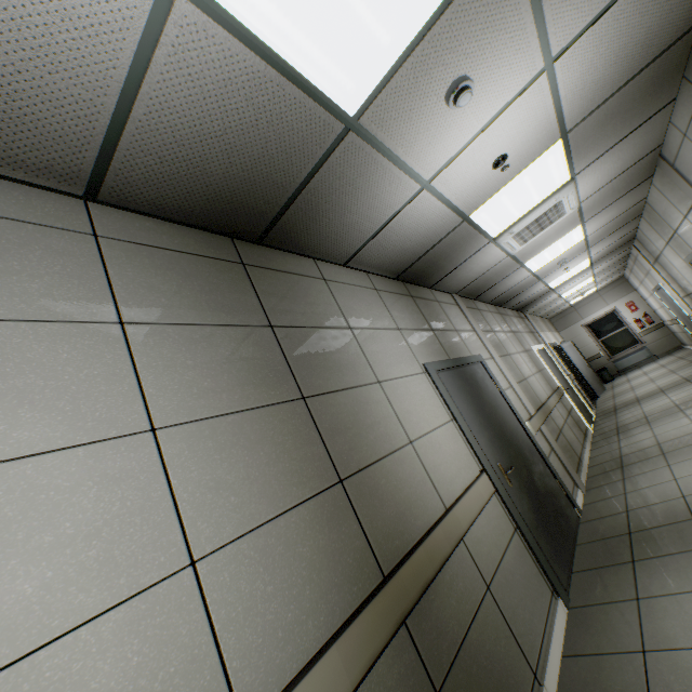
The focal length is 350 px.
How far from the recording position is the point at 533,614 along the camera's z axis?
235 cm

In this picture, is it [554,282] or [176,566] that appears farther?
[554,282]

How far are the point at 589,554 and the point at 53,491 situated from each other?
410 centimetres

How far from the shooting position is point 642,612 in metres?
2.29

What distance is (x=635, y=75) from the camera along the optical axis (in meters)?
2.74

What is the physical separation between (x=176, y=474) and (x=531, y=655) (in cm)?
240

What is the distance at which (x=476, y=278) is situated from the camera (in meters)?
5.46

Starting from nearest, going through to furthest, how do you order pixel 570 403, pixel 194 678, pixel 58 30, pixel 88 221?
pixel 194 678 < pixel 58 30 < pixel 88 221 < pixel 570 403

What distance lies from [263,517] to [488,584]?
1.67 meters

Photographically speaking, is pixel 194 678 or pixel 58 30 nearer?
pixel 194 678

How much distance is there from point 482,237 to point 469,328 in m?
1.54

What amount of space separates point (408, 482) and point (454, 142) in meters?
2.36

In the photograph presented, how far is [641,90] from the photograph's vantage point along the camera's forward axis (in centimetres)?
294

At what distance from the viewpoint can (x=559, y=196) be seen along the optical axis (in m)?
3.97

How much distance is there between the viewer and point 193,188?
185 centimetres

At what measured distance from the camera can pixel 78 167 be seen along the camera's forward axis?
1.51 metres

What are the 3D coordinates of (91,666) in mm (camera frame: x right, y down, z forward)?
(-654, 824, 889)

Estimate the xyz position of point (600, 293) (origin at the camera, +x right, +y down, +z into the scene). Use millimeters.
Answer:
(10407, -2143, 14141)

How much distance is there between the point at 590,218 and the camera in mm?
5398

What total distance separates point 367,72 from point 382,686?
274cm

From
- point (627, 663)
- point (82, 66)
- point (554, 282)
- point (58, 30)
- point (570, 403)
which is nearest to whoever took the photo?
point (58, 30)

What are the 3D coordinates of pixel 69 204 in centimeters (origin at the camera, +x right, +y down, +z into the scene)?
(-127, -65, 159)
